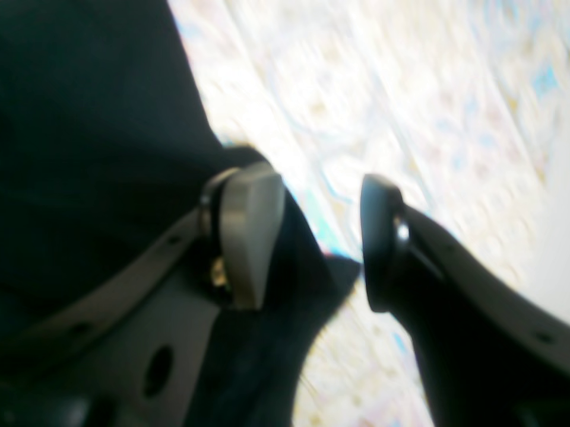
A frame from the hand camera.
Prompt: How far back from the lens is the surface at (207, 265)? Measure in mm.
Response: 90 millimetres

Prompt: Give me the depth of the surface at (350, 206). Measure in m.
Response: 0.241 metres

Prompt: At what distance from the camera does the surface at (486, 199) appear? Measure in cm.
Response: 25.2 centimetres

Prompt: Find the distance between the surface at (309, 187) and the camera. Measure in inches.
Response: 9.5 inches

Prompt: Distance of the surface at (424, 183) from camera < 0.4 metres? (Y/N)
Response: Y

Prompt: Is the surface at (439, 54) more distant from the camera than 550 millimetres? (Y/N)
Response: N

